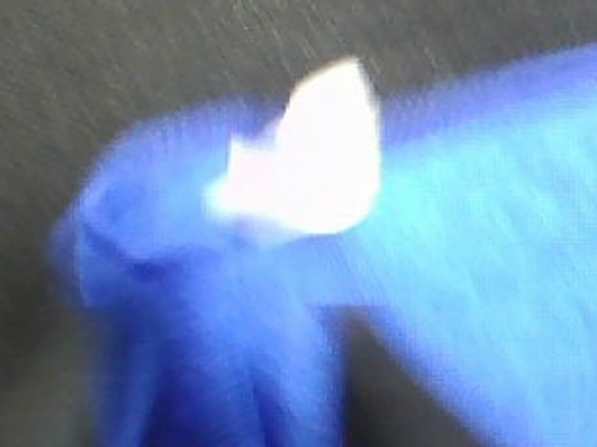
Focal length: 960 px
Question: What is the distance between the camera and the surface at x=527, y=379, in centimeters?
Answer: The surface at x=527, y=379 sits about 15.1 cm away.

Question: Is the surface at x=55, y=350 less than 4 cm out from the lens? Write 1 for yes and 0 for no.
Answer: 0

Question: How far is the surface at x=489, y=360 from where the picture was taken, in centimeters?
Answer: That's 15.1 cm.

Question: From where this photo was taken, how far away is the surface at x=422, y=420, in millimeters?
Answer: Roughly 102 mm.

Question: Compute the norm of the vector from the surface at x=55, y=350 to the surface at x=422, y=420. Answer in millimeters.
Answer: 39 mm

